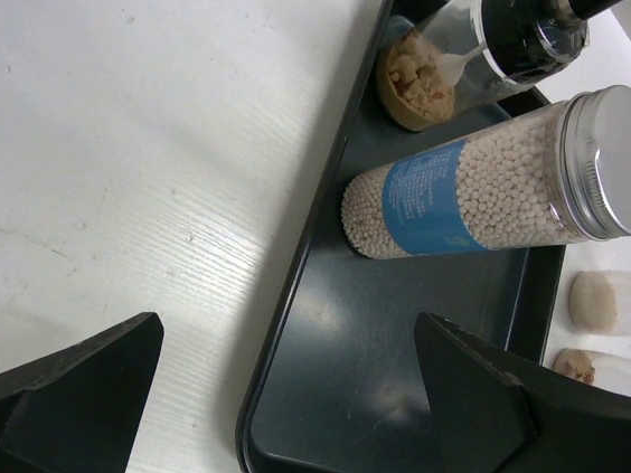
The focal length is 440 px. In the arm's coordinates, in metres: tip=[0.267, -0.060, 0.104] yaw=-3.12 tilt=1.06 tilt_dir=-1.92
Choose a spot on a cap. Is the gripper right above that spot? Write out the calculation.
Cap: pixel (611, 155)
Going straight down, the gripper lands at: (196, 317)
Error right in the picture ≈ 0.099 m
Error up in the picture ≈ 0.059 m
Picture right, in the arm's axes = (cos(yaw), sin(yaw)) = (cos(-3.12), sin(-3.12)) = (-1.000, -0.022)
Picture up, in the arm's axes = (-sin(yaw), cos(yaw)) = (0.022, -1.000)
Move = error right × picture right + error up × picture up = 0.099 × (-1.000, -0.022) + 0.059 × (0.022, -1.000) = (-0.098, -0.061) m
Goal = tip + move = (0.267, -0.060) + (-0.098, -0.061) = (0.169, -0.121) m
Distance to move = √((-0.098)² + (-0.061)²) = 0.115 m
Lined up (within 0.02 m)? 0.115 ≥ 0.02, so no
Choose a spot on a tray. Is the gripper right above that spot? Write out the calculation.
Tray: pixel (337, 435)
Going straight down, the gripper lands at: (196, 317)
Error right in the picture ≈ 0.090 m
Error up in the picture ≈ -0.075 m
Picture right, in the arm's axes = (cos(yaw), sin(yaw)) = (cos(-3.12), sin(-3.12)) = (-1.000, -0.022)
Picture up, in the arm's axes = (-sin(yaw), cos(yaw)) = (0.022, -1.000)
Move = error right × picture right + error up × picture up = 0.090 × (-1.000, -0.022) + (-0.075) × (0.022, -1.000) = (-0.092, 0.073) m
Goal = tip + move = (0.267, -0.060) + (-0.092, 0.073) = (0.175, 0.013) m
Distance to move = √((-0.092)² + 0.073²) = 0.117 m
Lined up (within 0.02 m)? 0.117 ≥ 0.02, so no
